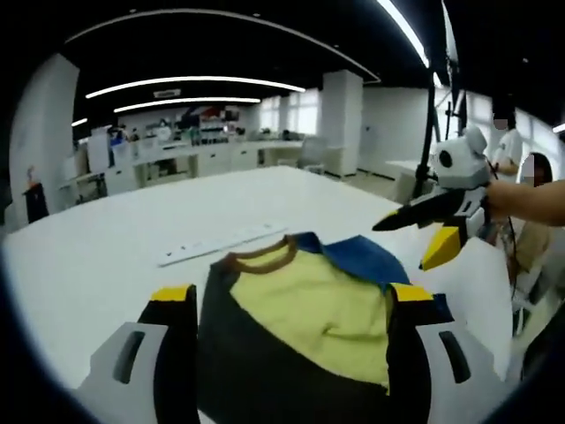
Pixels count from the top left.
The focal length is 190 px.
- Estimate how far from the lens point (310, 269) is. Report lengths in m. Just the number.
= 0.293
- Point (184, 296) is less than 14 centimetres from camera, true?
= yes
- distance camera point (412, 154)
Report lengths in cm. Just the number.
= 366.9
